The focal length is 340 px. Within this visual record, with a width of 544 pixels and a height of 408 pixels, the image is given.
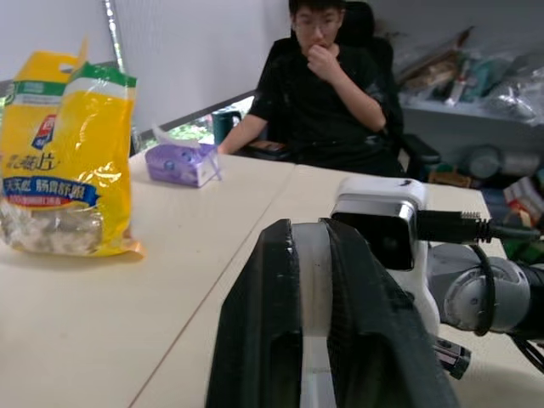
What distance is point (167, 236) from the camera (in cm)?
51.0

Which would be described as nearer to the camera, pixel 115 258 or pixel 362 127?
pixel 115 258

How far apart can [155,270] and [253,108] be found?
37.10 inches

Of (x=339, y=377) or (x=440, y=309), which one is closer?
(x=339, y=377)

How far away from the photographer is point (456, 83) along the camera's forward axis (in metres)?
1.360

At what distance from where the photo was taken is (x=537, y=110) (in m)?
1.242

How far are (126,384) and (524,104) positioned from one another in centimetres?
154.6

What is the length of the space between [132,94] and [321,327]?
506 mm

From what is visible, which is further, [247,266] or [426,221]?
[426,221]

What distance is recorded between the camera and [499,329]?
25.4 cm

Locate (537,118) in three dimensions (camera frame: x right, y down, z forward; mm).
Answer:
(1005, -330, 1247)

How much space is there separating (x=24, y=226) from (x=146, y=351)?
0.260 m

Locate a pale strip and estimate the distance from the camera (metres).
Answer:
(312, 290), 0.079 metres

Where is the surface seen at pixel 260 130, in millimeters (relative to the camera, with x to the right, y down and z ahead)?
(-41, -277, 1236)

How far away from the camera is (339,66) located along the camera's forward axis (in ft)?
3.548

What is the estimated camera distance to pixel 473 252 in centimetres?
25.8

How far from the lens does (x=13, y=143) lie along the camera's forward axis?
466 millimetres

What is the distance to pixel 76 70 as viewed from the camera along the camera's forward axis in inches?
18.49
